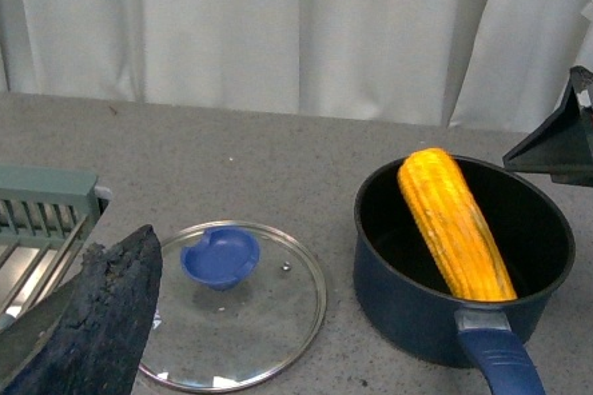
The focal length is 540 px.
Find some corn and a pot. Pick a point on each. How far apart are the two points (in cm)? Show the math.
Corn: pixel (450, 220), depth ~ 39.6 cm
Pot: pixel (441, 327), depth ~ 37.0 cm
Offset across the image ~ 7.2 cm
Depth offset = 39.6 - 37.0 = 2.6 cm
Total distance = sqrt(offset across the image**2 + depth offset**2) = sqrt(7.2**2 + 2.6**2) = 7.7 cm
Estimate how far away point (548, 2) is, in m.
0.608
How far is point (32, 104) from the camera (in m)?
0.688
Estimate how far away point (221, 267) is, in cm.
41.0
